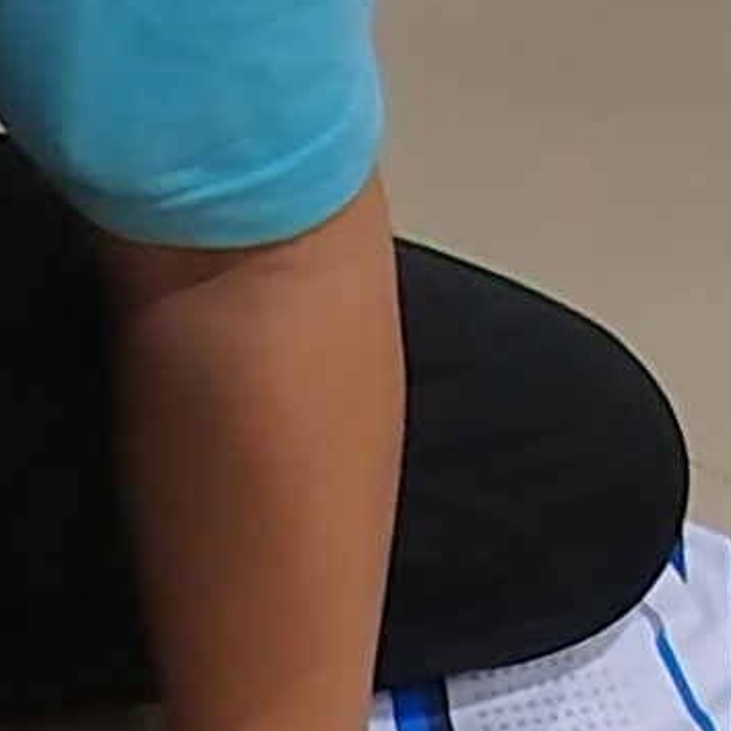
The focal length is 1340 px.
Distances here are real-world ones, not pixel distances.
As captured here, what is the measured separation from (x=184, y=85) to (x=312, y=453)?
104mm

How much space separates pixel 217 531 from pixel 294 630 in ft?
0.12

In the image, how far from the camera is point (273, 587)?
38.1 centimetres

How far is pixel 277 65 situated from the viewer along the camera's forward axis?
341mm

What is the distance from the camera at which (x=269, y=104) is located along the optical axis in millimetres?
343

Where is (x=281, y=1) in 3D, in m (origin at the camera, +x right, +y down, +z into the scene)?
(-0.019, -0.084, 0.336)

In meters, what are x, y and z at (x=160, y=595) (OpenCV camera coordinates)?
(-0.061, 0.068, 0.400)

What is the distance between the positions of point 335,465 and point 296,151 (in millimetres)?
88

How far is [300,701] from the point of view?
0.39 m

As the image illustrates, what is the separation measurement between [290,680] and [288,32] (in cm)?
17.6

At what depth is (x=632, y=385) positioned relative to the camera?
1.707 feet

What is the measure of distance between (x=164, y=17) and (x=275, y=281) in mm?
72

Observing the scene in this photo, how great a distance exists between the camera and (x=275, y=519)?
37.9cm

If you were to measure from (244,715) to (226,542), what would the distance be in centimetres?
5.2

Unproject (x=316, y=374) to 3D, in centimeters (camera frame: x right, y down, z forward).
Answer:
(-1.3, 0.3, 37.8)

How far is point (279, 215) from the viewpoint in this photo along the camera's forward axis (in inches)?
13.96

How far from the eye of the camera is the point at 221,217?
35.0cm

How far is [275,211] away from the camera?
0.35 metres
